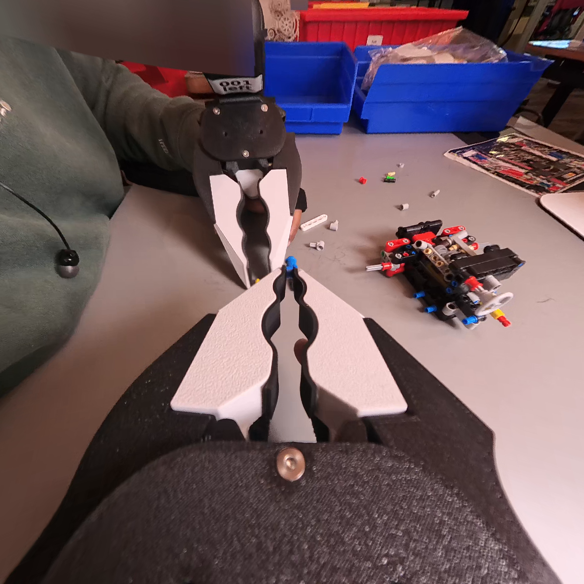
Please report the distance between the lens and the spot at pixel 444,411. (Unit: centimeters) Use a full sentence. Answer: The spot at pixel 444,411 appears at a camera distance of 6.3 centimeters.
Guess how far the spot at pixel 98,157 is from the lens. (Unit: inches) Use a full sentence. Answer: From where the picture was taken, the spot at pixel 98,157 is about 10.3 inches away.
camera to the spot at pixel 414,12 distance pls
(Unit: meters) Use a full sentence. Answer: Measured from the camera, the spot at pixel 414,12 is 0.588 meters away.
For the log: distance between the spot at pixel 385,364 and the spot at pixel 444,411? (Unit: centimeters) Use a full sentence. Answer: The spot at pixel 385,364 and the spot at pixel 444,411 sit about 1.8 centimeters from each other.
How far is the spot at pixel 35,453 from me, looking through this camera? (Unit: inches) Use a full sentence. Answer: The spot at pixel 35,453 lies at roughly 5.8 inches from the camera.
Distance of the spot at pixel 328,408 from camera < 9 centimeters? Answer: Yes.
